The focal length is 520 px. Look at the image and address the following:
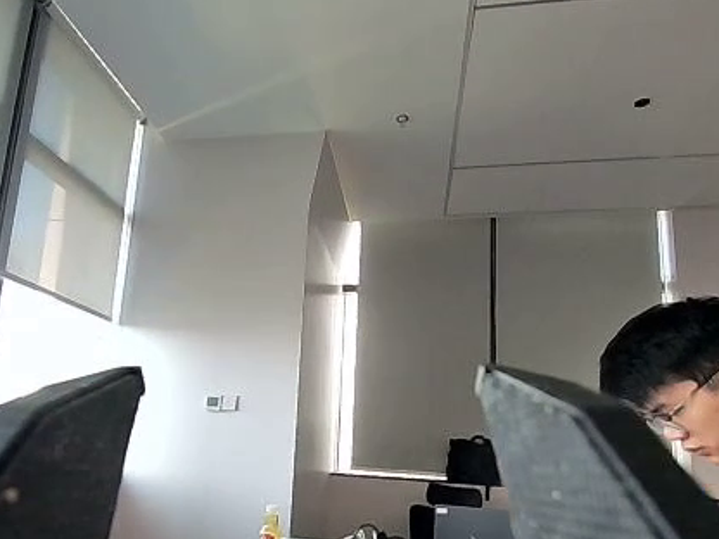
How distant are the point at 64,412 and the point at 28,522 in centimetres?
1.6

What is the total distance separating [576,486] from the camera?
0.229 ft

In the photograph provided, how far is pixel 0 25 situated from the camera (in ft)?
6.595

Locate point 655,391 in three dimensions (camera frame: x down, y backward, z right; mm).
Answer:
(198, -857, 476)

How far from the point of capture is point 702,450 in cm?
84.0

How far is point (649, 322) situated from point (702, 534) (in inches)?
38.40

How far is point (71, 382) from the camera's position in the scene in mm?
81

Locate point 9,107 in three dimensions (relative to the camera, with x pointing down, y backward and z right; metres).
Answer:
(-0.604, -2.014, -1.320)

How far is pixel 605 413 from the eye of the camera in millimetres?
71

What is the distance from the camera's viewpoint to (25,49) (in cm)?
212.7

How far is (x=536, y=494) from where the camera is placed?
0.260 ft

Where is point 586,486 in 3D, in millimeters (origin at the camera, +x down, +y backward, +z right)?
(29, -68, 30)

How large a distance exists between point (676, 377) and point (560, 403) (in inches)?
36.08

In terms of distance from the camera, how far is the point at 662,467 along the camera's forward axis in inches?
2.49

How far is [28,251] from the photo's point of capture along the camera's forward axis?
2.010 metres
